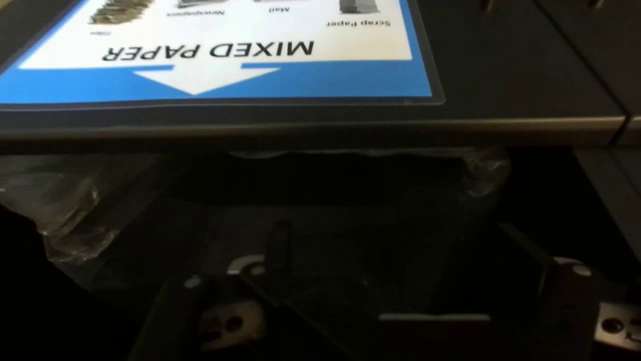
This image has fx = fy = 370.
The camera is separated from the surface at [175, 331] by 0.088m.
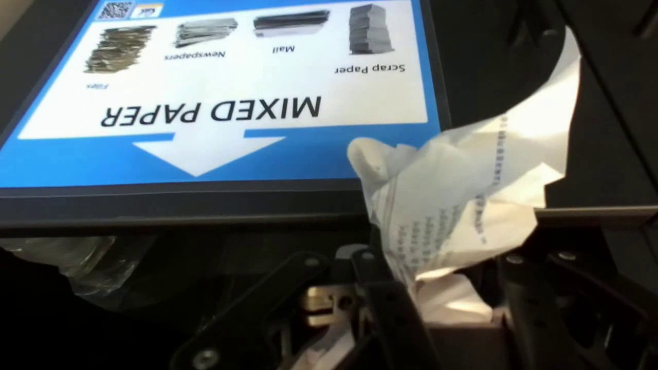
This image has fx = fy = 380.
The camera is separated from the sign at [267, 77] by 0.250m.
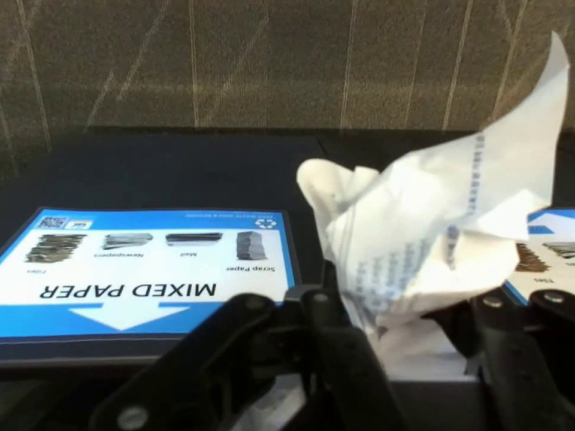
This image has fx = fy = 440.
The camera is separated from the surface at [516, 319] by 0.115m.
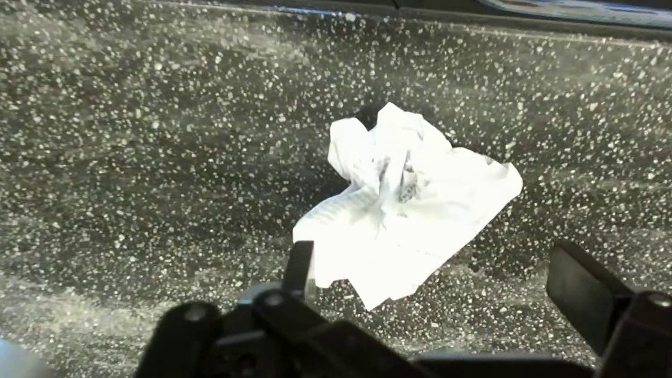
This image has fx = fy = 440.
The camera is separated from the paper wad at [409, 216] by 0.217m.
